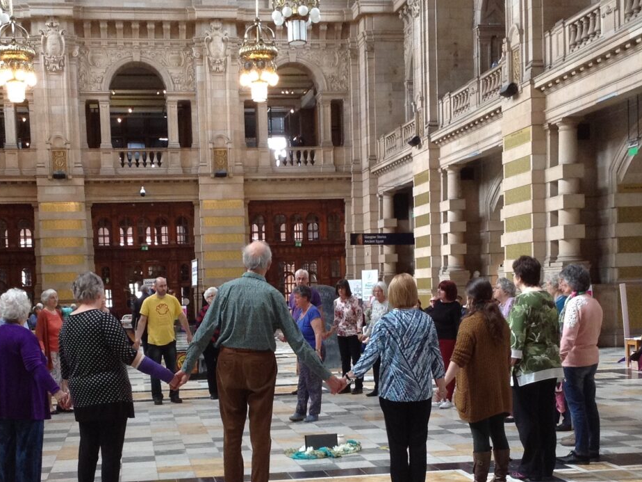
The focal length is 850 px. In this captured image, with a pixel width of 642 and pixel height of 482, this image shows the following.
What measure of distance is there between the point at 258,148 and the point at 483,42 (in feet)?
30.4

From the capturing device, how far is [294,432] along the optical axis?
353 inches

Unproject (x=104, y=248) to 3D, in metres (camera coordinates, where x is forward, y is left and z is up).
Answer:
(27.76, 7.09, -0.25)

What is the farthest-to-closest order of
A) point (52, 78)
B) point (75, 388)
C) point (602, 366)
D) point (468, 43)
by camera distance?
point (52, 78), point (468, 43), point (602, 366), point (75, 388)

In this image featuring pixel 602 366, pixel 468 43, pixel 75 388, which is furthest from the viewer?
pixel 468 43

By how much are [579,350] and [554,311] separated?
1.79ft

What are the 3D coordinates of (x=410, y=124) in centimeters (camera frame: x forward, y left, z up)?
(2327, -242, 317)

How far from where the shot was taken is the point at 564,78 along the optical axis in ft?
50.1

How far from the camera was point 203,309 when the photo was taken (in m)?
18.4

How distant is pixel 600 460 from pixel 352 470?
204 cm

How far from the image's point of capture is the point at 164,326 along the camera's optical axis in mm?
11529

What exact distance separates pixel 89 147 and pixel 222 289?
80.9 feet

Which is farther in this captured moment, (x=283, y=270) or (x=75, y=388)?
(x=283, y=270)

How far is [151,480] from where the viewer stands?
6859mm

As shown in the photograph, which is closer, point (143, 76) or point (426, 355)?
point (426, 355)

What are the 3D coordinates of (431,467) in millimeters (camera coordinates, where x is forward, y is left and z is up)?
(7021, -910, -1862)

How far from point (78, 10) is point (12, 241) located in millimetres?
7624

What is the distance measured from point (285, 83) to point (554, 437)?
25.9 m

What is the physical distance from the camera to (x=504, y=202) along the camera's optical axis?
17583 millimetres

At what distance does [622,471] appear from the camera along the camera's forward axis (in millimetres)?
6657

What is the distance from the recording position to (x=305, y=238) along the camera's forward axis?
28.9 meters

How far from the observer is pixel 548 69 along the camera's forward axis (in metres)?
15.9

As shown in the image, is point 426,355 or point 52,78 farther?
point 52,78
